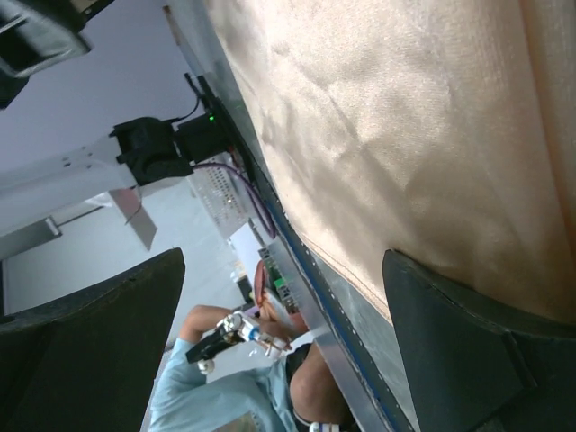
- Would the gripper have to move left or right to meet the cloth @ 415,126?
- Right!
